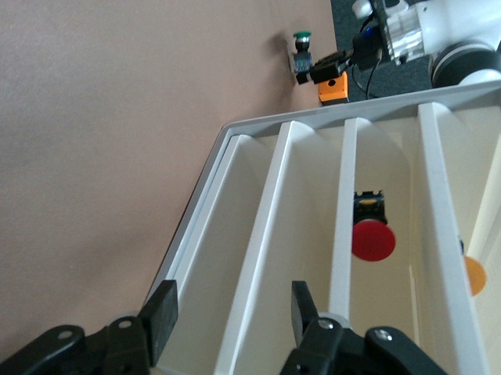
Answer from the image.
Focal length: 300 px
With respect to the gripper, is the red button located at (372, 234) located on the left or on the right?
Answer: I'm going with right.
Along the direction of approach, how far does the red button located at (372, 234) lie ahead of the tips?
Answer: Around 0.085 metres forward.
